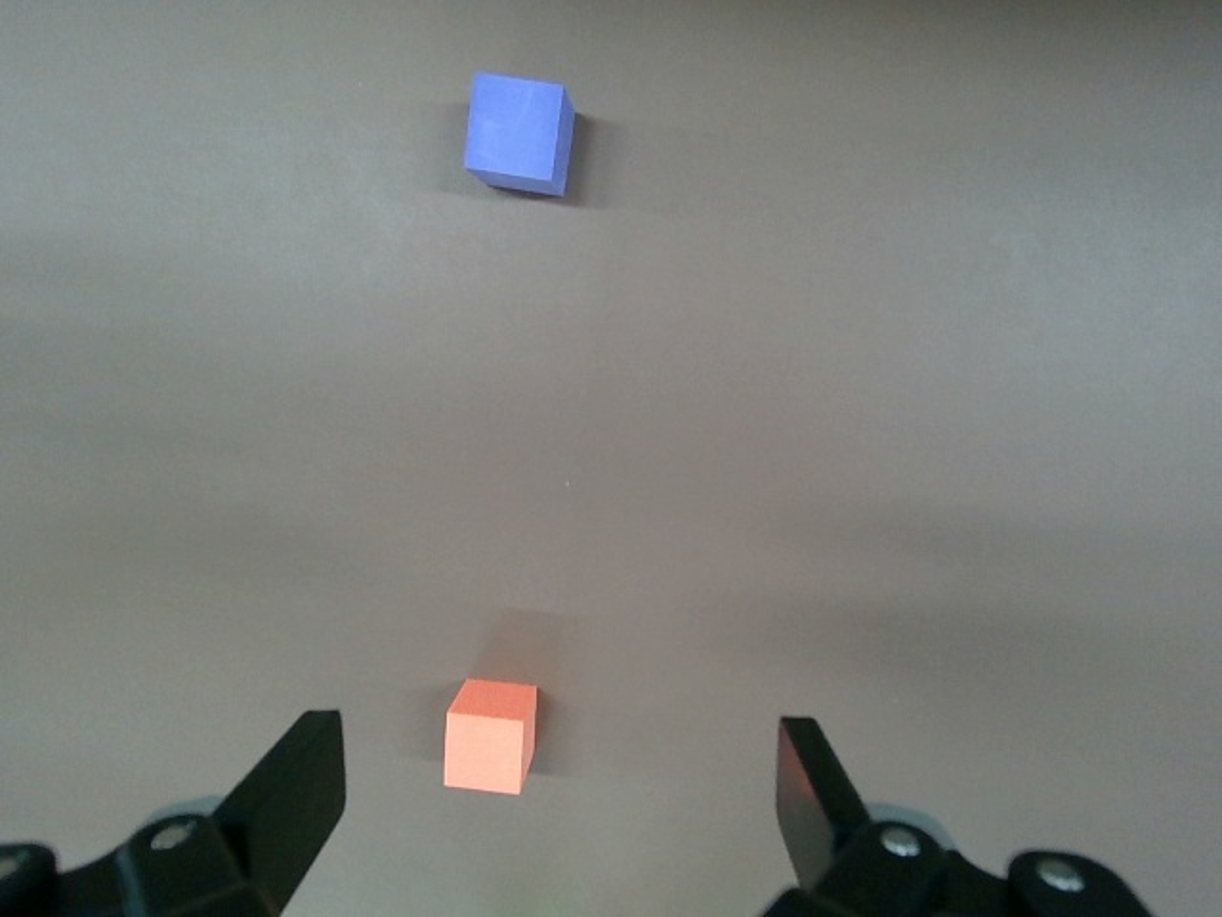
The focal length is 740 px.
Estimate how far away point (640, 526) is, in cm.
58.9
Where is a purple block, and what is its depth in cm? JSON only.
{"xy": [518, 134], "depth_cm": 48.0}
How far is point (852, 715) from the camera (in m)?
0.607
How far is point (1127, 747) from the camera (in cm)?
59.8
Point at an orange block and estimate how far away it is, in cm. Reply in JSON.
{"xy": [489, 734], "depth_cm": 56.7}
